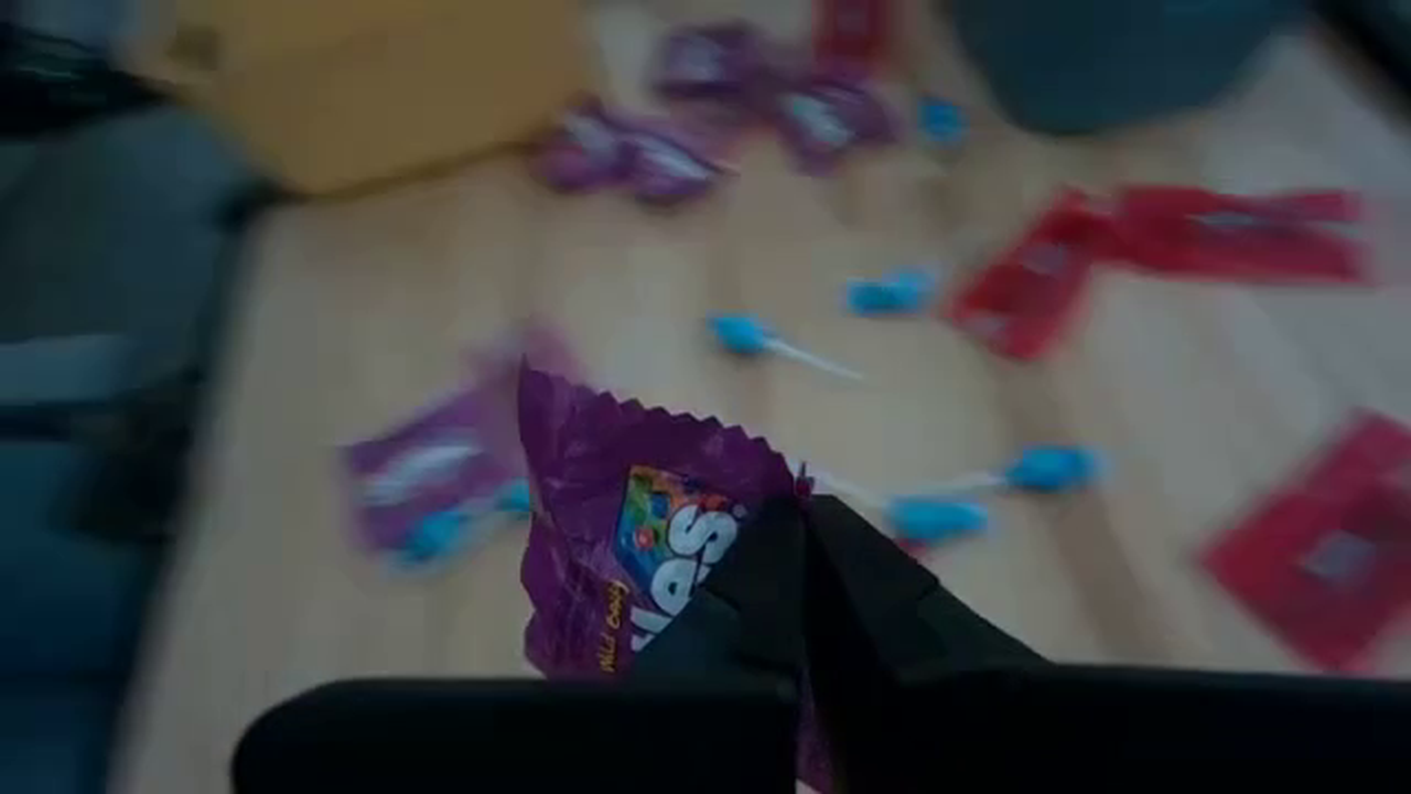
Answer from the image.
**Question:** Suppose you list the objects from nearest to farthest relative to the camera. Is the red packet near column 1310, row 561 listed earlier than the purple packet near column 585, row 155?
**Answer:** Yes

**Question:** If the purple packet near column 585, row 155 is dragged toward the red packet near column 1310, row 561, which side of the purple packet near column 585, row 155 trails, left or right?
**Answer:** Left

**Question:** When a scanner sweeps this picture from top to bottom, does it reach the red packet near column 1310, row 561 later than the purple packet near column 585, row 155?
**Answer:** Yes

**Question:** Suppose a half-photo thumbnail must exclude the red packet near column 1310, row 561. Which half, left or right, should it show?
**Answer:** Left

